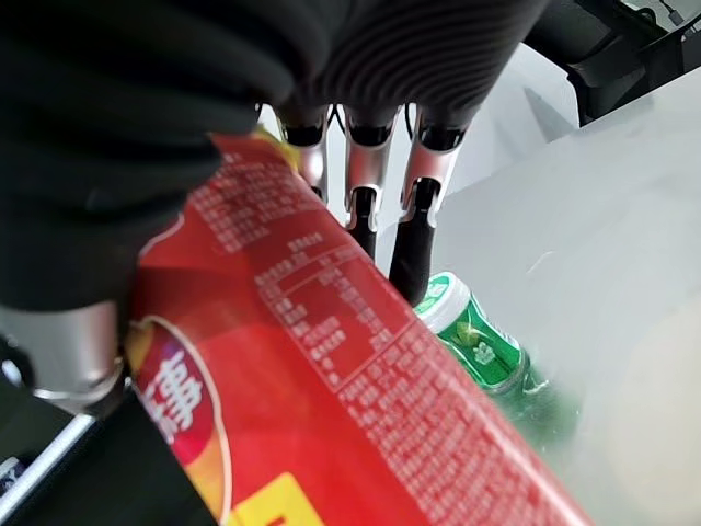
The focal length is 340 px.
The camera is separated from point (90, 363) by 3 in.
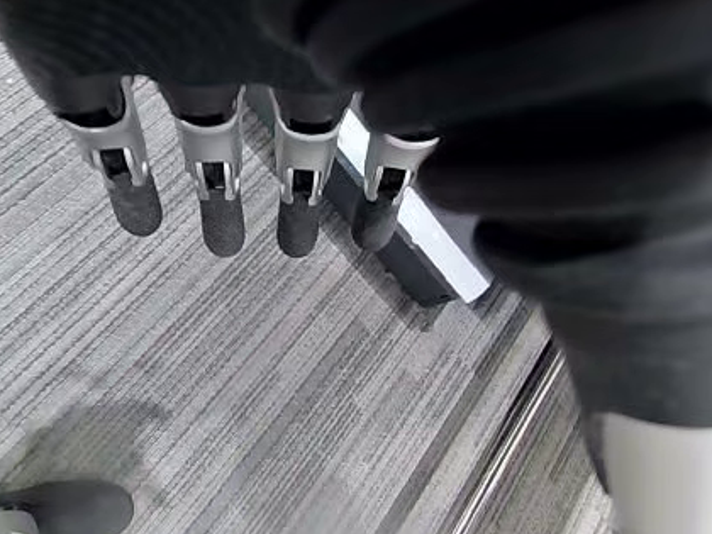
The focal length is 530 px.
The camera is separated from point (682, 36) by 2 in.
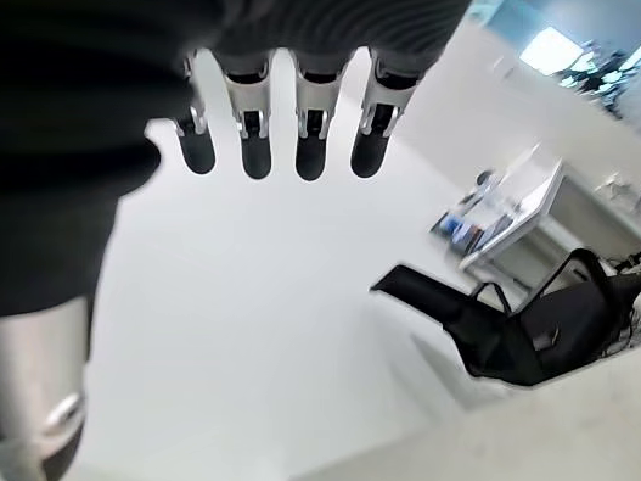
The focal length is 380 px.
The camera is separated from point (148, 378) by 30 in.
